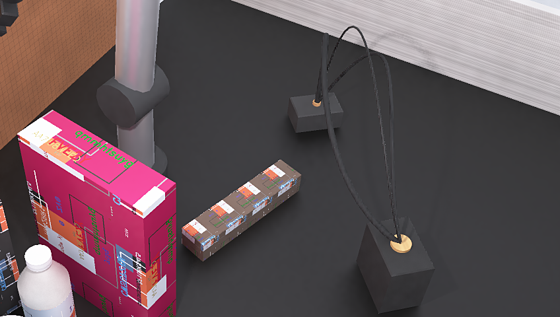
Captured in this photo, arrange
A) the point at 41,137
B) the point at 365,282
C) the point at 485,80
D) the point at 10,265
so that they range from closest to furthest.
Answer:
1. the point at 41,137
2. the point at 10,265
3. the point at 365,282
4. the point at 485,80

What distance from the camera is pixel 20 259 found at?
3.594ft

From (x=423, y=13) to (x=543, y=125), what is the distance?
1.016 feet

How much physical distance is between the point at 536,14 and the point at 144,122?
721 mm

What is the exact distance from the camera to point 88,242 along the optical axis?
3.110 feet

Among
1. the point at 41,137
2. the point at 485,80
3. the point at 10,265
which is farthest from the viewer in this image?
the point at 485,80

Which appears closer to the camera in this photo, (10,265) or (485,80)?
(10,265)

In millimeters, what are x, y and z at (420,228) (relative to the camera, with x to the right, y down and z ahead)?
(226, 112, 1214)

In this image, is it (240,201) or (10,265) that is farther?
(240,201)

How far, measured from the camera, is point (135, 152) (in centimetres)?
115.7

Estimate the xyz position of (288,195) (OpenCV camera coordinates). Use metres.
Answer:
(0.013, 0.061, 1.224)

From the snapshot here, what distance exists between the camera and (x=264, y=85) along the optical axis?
4.677ft

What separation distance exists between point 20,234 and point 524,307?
0.761 meters

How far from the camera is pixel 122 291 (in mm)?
974

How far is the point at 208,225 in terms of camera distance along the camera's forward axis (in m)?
1.124

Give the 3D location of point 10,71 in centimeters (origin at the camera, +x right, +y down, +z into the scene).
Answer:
(-53.6, -17.2, 149.7)

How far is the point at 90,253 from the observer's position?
37.92 inches

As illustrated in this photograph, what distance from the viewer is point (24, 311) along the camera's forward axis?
94.3 cm

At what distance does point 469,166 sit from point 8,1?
80.3 cm

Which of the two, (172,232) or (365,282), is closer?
(172,232)

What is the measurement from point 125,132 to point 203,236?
19.6 cm

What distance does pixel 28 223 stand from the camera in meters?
1.143

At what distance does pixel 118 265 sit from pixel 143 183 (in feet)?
0.463
